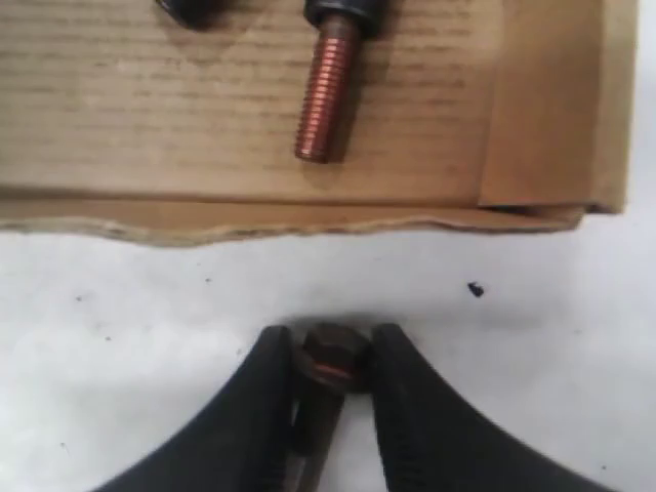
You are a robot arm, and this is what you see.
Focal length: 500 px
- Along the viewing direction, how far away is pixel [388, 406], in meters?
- about 0.097 meters
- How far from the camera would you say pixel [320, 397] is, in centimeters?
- about 11.3 centimeters
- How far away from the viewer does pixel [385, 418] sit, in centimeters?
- about 10.1 centimeters
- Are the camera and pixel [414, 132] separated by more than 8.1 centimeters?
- yes
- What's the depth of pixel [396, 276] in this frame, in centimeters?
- about 12.9 centimeters
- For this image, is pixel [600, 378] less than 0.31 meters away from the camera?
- yes
